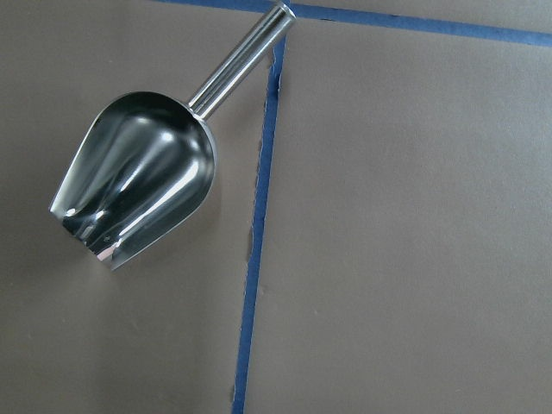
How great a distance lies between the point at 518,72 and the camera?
1.056 feet

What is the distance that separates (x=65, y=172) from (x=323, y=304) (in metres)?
0.240

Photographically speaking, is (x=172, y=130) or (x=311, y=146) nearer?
(x=172, y=130)

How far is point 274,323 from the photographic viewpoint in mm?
336

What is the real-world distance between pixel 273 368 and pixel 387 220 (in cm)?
15.8

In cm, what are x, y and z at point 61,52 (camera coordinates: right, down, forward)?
(-17.4, -12.4, 32.1)

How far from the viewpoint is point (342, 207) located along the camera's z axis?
330mm

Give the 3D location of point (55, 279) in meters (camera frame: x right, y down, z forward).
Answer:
(-0.186, 0.062, 0.334)

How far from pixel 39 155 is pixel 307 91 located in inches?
8.89

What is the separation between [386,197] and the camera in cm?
32.9

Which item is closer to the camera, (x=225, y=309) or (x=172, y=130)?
(x=172, y=130)

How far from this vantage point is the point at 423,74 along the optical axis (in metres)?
0.322

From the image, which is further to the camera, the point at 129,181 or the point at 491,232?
the point at 491,232

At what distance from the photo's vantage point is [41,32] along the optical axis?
320 mm

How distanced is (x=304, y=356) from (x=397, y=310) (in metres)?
0.088

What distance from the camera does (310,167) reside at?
0.327 meters

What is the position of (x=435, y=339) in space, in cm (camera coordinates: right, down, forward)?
(13.4, 11.3, 33.7)

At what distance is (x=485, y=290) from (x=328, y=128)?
18.9 centimetres

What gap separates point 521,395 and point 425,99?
0.870 ft

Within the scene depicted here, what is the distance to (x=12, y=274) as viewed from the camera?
33.4cm

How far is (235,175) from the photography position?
0.328 m
